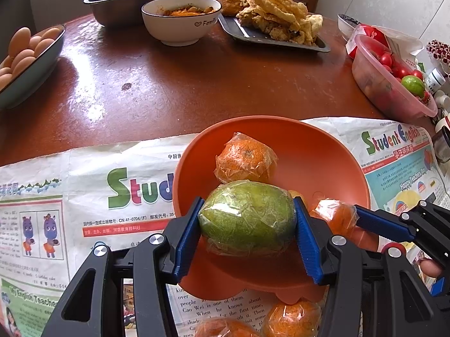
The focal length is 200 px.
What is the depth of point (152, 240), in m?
0.073
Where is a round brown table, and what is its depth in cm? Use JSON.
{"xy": [182, 78], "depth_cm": 20.7}
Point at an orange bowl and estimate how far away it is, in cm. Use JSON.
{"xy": [311, 148], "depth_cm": 17.4}
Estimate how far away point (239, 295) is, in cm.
11.2
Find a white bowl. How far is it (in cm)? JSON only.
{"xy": [182, 20], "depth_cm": 18.7}
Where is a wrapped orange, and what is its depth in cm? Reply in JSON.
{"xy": [245, 158], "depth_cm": 12.5}
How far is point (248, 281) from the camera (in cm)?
9.8
